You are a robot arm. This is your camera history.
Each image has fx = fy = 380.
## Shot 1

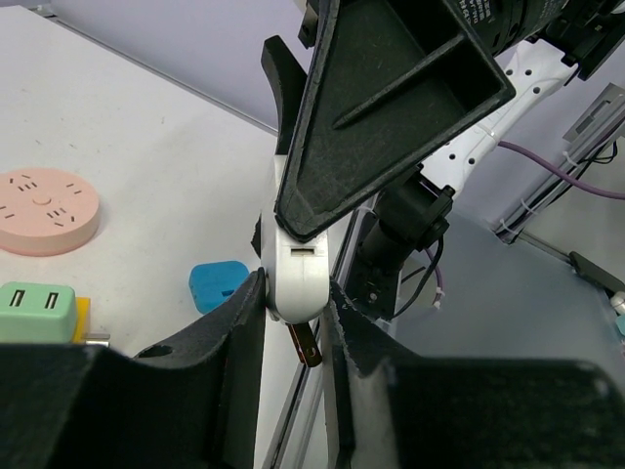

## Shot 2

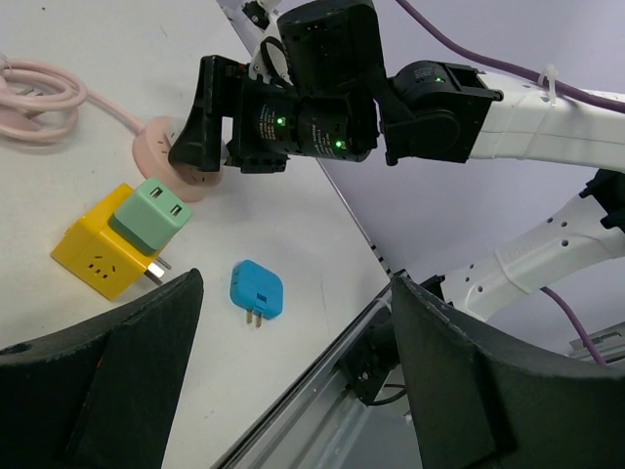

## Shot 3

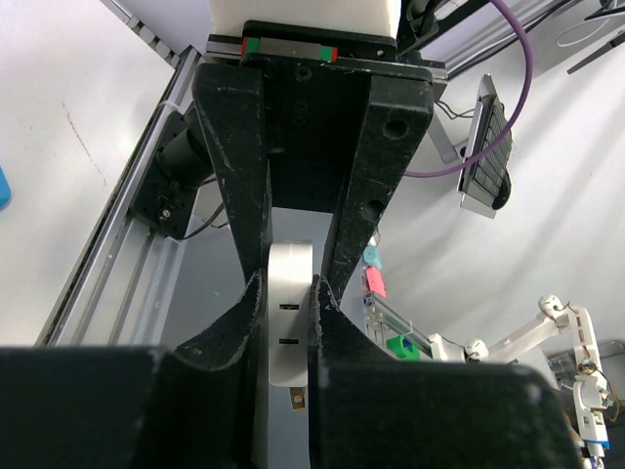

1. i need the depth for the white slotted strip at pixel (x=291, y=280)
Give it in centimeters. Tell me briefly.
13.3 centimeters from the camera.
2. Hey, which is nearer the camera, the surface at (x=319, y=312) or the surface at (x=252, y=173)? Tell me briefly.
The surface at (x=319, y=312), I think.
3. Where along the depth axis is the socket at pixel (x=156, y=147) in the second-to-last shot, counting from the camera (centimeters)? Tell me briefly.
The socket at pixel (x=156, y=147) in the second-to-last shot sits about 40.1 centimeters away.
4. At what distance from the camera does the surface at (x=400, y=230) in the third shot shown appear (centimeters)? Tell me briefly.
Roughly 116.8 centimeters from the viewpoint.
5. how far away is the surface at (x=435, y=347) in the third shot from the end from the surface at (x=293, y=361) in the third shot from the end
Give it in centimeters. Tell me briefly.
Just about 19.5 centimeters.
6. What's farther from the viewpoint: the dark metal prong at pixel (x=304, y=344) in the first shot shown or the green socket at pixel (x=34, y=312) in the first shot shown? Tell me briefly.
Looks like the green socket.
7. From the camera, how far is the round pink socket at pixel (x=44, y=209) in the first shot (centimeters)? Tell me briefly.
I'd estimate 37.0 centimeters.
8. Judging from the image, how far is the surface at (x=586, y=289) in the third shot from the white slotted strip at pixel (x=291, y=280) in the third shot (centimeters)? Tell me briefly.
I get 167.3 centimeters.
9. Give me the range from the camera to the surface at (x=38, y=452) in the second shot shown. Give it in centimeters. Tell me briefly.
Roughly 6.5 centimeters from the viewpoint.
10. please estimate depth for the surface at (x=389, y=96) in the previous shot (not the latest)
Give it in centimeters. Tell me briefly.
Maybe 28.0 centimeters.
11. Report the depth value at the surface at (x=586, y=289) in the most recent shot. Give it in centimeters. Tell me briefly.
Depth: 142.7 centimeters.
